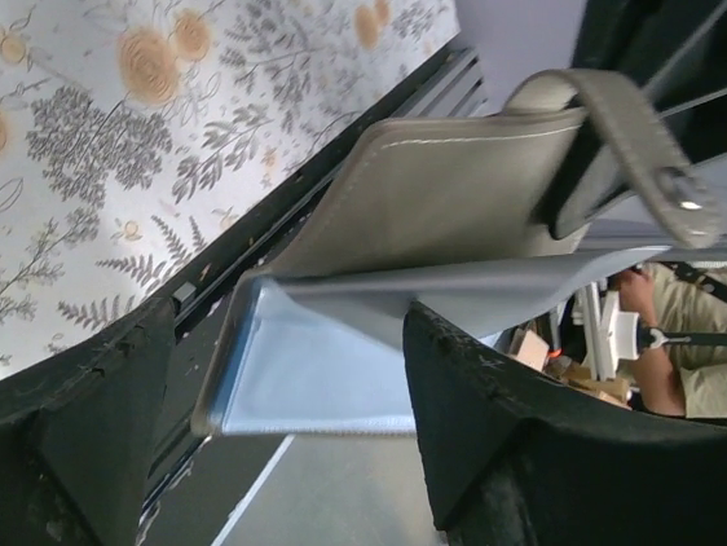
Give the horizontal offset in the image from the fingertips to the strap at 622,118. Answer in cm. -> 6.9 centimeters to the right
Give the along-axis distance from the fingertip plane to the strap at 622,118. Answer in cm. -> 0.9 centimeters
